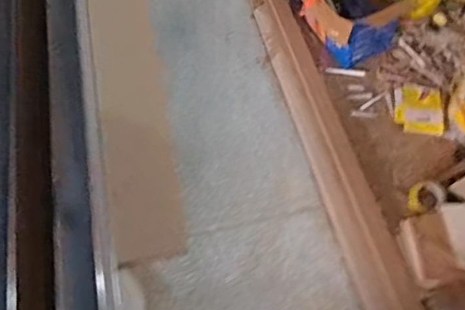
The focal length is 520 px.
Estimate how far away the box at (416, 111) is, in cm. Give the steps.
Edge pixels: (392, 111), (445, 111)
True size: about 18.2 cm
Apparent size = 445 - 392 = 53 px
Depth = focal length * true size / apparent size = 520 * 18.2 / 53 = 178.6 cm
